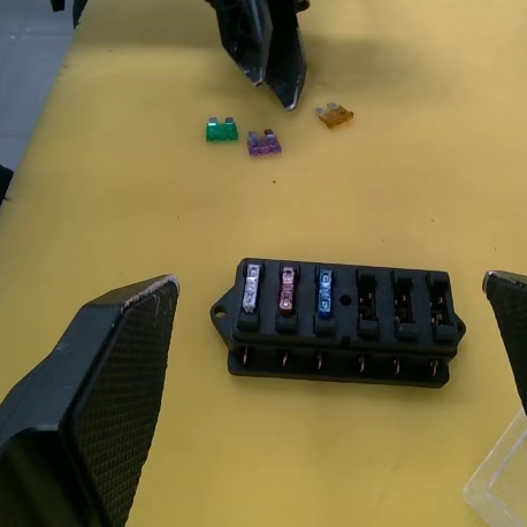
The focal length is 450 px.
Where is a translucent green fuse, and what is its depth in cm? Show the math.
Position in the image: (216, 132)
Edges: (206, 129), (237, 129)
Span in pixels = 237 - 206 = 31 px
Actual span ≈ 1.8 cm
Depth = focal length × actual span / span in pixels = 450 × 1.8 / 31 = 26.1 cm
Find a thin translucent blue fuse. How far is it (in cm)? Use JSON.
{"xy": [327, 276], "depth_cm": 19.2}
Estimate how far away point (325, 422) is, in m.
0.190
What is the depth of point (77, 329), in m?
0.069
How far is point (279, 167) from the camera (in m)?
0.261
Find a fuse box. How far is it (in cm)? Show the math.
Position in the image: (293, 319)
Edges: (334, 380), (341, 265)
Span in pixels = √((341 - 334)² + (380 - 265)²) = 115 px
Actual span ≈ 4.8 cm
Depth = focal length × actual span / span in pixels = 450 × 4.8 / 115 = 18.8 cm
